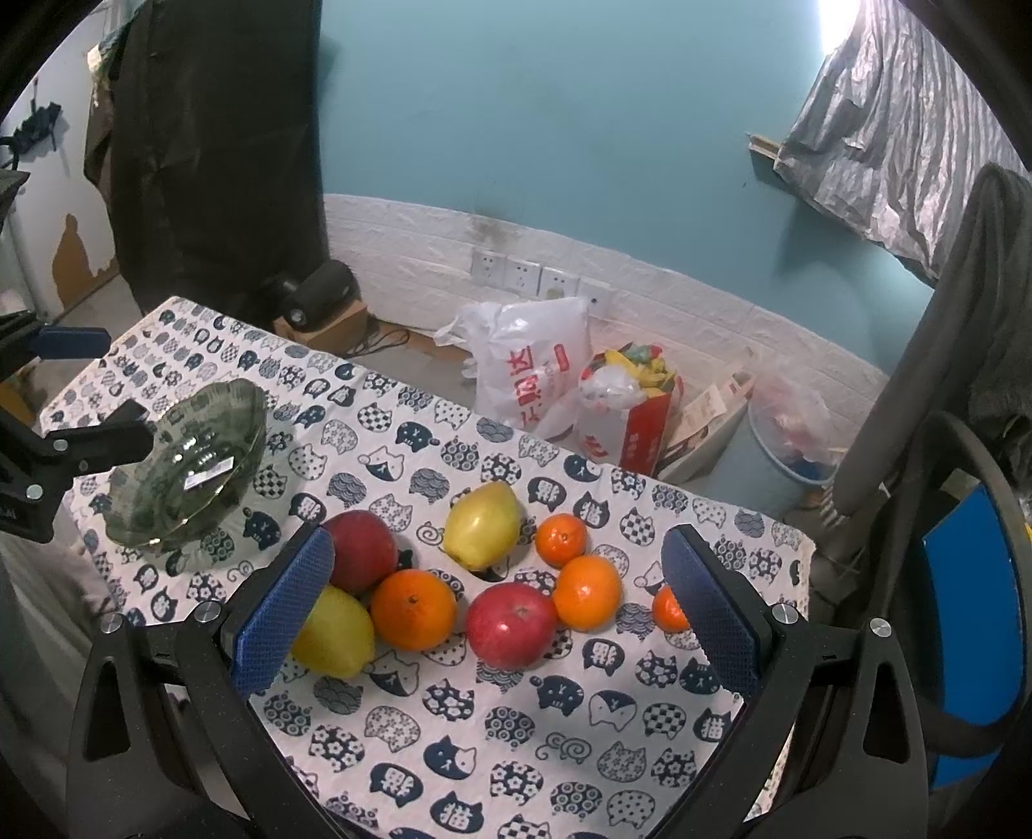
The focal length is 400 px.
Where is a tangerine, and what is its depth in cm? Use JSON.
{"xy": [560, 540], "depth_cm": 32.8}
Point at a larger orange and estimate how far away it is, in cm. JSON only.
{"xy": [413, 604], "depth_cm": 26.6}
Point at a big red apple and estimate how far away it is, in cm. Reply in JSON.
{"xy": [510, 621], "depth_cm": 26.1}
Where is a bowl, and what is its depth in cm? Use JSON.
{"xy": [202, 461], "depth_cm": 38.2}
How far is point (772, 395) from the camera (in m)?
0.61
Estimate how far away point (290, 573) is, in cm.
8.3
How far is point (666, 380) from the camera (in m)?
0.75
